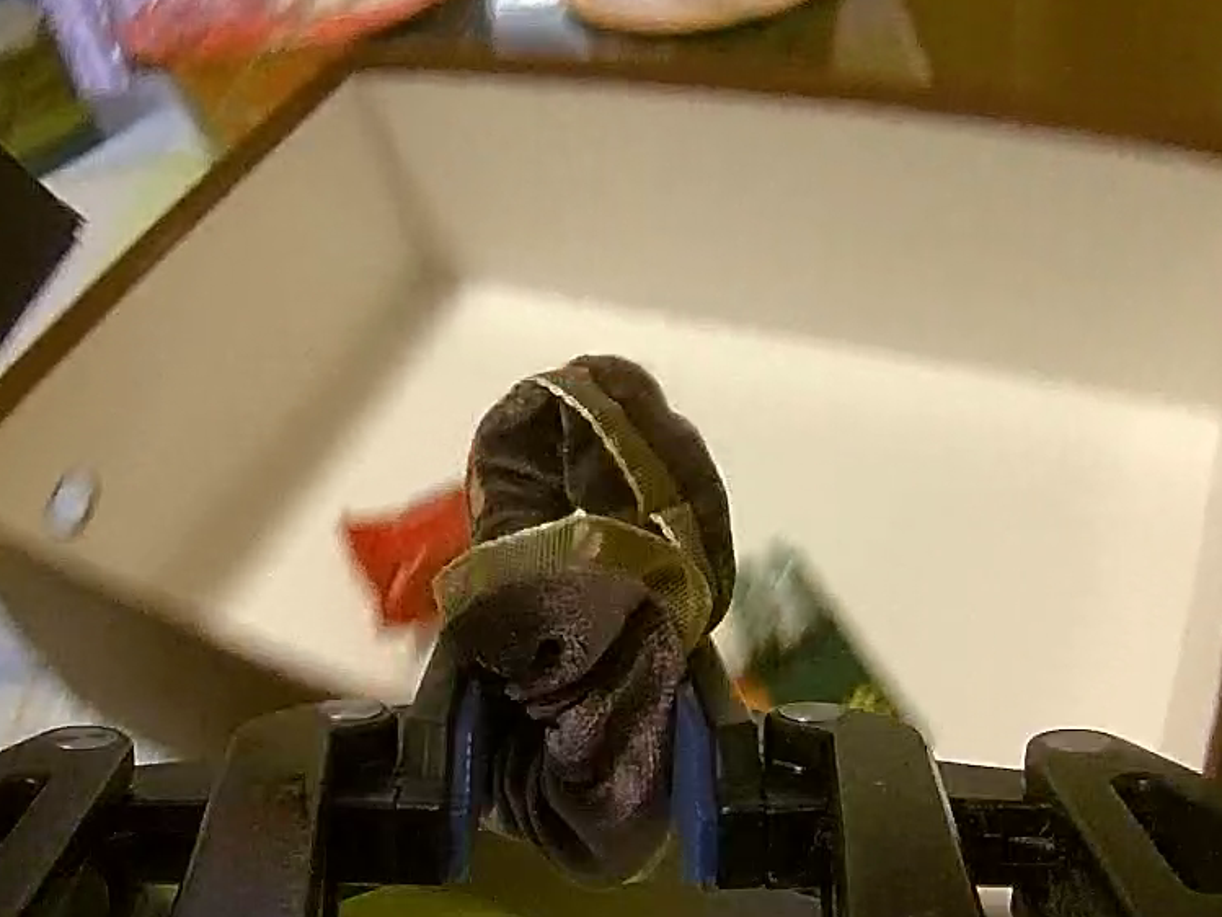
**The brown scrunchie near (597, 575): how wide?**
2.5 cm.

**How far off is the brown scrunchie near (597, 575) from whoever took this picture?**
11.1 cm.

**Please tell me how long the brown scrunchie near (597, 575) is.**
5.2 cm.

